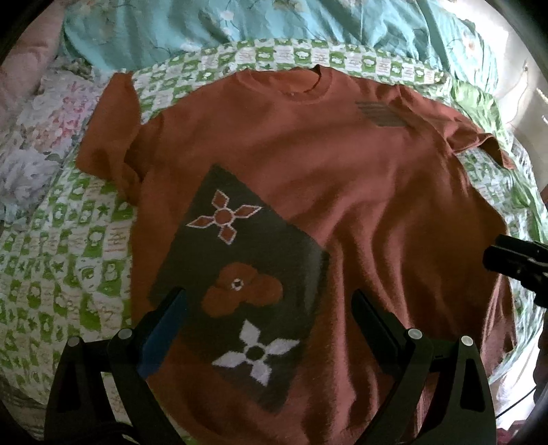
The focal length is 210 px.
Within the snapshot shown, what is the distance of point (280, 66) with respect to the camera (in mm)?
326

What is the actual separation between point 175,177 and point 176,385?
0.699 feet

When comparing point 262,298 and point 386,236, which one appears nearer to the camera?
point 262,298

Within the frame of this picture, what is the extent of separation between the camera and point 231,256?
0.617 ft

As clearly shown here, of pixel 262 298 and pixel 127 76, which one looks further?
pixel 127 76

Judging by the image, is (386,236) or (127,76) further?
(127,76)

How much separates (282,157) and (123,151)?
0.672ft

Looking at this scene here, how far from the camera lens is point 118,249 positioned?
0.195 metres

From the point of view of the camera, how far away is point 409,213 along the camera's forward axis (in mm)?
215

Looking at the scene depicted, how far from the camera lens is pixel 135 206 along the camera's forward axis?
0.729 ft

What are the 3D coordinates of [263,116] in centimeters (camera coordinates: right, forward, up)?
(-0.8, 27.4, 16.4)

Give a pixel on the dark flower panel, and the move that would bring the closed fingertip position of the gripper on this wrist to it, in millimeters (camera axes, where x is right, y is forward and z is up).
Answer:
(239, 280), offset (-26, 48, -9)

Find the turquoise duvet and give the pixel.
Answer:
[239,30]

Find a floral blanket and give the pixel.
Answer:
[37, 144]

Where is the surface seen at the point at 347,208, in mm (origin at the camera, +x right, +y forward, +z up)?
(84, 217, 22)

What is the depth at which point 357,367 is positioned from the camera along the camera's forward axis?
0.459 feet

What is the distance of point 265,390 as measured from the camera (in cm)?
13.2

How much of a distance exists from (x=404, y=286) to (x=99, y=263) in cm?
33.5

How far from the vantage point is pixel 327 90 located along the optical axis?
0.316 metres

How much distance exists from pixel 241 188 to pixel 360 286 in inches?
5.98

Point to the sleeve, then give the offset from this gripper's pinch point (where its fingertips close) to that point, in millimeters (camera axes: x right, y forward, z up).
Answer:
(109,130), offset (-296, 145, 219)
